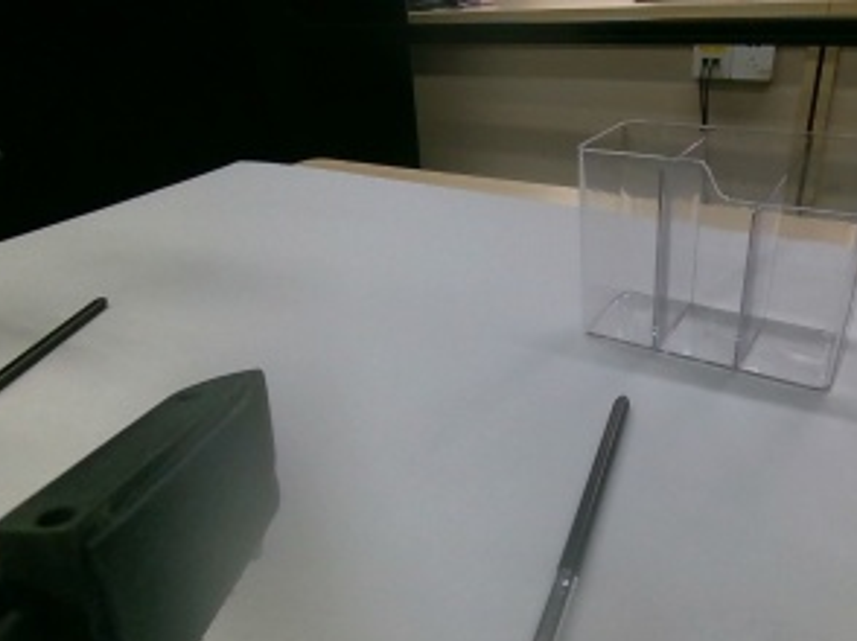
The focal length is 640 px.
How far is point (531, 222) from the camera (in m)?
0.50
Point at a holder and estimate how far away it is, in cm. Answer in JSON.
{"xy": [727, 211], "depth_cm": 27.0}
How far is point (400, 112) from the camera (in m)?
1.48
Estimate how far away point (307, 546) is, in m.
0.23
